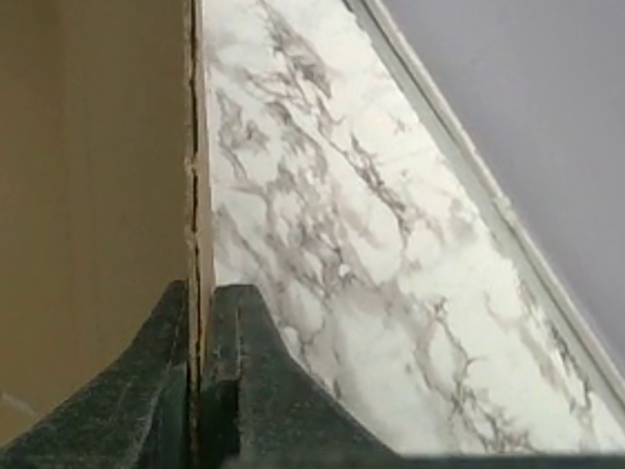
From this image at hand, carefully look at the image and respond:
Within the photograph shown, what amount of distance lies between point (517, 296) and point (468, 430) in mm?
128

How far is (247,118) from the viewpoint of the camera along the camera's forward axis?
74.1cm

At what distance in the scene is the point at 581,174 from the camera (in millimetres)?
707

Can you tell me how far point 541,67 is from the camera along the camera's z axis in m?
0.710

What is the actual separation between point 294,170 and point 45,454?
2.158ft

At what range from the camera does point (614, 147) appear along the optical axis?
671 millimetres

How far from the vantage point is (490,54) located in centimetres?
75.5

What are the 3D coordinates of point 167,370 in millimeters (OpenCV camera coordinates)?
(-17, 16, 102)

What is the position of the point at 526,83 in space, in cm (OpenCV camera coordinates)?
(17.5, -12.5, 73.0)

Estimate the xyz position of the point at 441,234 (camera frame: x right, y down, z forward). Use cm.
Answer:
(10.6, -0.1, 74.1)

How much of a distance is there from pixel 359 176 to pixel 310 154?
0.045m

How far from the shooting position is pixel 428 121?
0.798 meters

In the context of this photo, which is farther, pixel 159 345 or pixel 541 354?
pixel 541 354

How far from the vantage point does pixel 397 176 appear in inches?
29.80

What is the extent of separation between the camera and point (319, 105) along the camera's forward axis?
2.529 feet

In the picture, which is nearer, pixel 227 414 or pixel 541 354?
pixel 227 414

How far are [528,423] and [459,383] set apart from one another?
0.194ft

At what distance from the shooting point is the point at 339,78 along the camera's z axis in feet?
2.603

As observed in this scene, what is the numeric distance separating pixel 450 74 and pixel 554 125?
0.420ft

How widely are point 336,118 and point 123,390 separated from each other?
68.6cm
